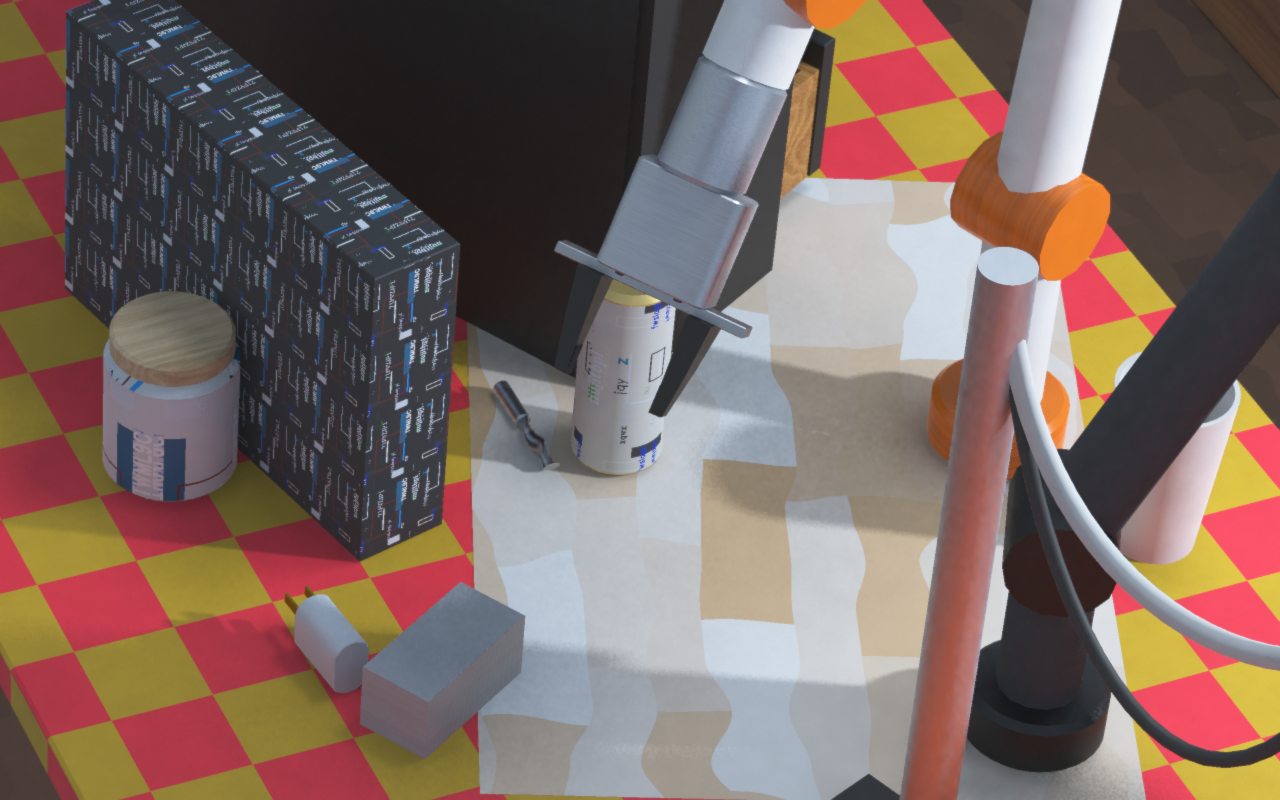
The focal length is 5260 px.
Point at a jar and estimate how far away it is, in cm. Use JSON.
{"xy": [171, 397], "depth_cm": 295.0}
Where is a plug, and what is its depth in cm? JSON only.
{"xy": [329, 641], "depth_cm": 287.6}
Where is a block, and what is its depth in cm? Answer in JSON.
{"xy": [442, 670], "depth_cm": 285.0}
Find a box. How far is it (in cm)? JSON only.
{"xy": [271, 255], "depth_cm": 293.0}
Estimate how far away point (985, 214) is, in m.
2.977
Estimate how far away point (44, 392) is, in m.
3.073
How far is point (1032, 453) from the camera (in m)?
2.587
